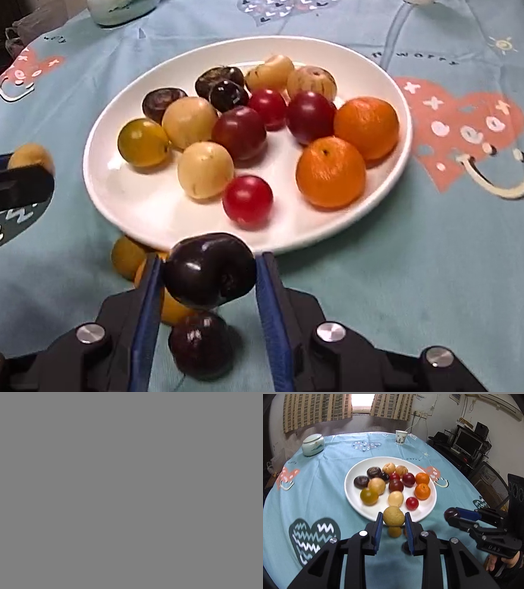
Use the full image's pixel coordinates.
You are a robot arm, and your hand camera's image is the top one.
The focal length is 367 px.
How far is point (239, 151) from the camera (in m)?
0.26
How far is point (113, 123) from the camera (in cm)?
31.8
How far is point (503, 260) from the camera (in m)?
0.17
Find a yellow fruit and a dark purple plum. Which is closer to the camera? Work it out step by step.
Yellow fruit: at (128, 256), depth ≈ 21.4 cm
Dark purple plum: at (210, 277), depth ≈ 11.4 cm
Comparison: 11.4 < 21.4
Closer: dark purple plum
